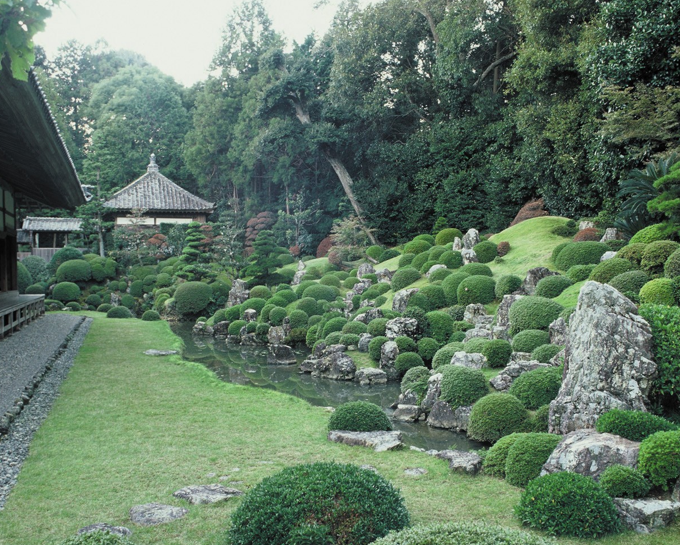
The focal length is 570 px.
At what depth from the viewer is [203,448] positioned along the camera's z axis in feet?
25.9

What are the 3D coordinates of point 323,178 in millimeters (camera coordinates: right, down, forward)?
(-1058, -6013, 36968)

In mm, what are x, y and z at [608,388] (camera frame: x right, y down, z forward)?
(3768, 1633, 7943)

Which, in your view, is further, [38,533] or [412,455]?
[412,455]

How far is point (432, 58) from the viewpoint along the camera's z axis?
106 ft

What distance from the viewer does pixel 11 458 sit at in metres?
6.99

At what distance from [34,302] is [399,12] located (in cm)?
2268

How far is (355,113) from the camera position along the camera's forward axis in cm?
3268

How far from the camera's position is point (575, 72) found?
19744mm

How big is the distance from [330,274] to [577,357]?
1711cm

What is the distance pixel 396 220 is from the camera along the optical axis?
31.4 meters

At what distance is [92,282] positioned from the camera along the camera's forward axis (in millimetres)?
30670

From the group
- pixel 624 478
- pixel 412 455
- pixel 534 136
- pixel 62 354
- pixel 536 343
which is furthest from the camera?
pixel 534 136

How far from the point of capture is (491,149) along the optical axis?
2705 centimetres

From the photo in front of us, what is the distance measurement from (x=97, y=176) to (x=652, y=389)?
35.6 meters

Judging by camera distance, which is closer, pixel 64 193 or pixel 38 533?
pixel 38 533

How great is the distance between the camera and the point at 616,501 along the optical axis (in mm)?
5600

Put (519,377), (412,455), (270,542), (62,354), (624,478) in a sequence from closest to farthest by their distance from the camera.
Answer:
(270,542), (624,478), (412,455), (519,377), (62,354)

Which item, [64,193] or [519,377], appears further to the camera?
[64,193]

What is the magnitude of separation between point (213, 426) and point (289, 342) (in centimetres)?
1146

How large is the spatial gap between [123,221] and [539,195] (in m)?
24.1

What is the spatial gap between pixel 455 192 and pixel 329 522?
996 inches

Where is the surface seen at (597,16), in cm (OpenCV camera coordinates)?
(785, -777, 1764)
